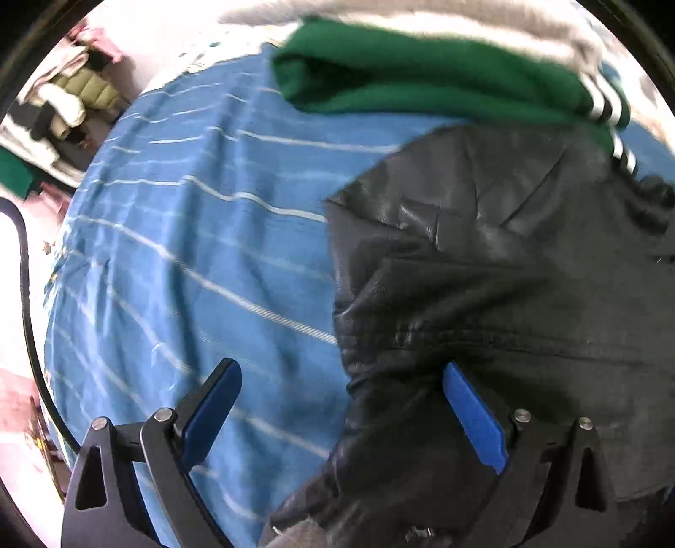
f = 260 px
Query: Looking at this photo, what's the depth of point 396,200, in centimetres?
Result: 13.0
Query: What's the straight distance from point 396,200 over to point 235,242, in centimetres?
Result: 9.6
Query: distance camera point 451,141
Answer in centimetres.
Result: 13.5
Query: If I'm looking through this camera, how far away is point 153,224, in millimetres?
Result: 174
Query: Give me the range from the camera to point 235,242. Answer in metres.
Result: 0.146
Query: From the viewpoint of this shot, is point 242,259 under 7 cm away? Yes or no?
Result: No
